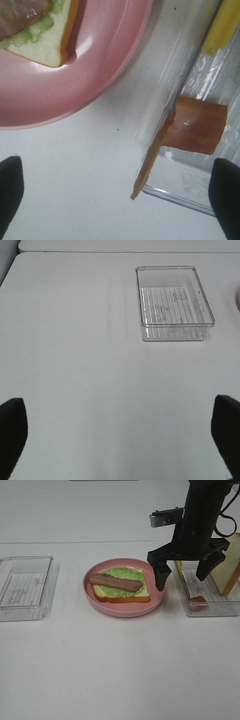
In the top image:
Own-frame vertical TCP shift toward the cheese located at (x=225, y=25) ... up
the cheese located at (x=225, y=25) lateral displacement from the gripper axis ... right 0.052 meters
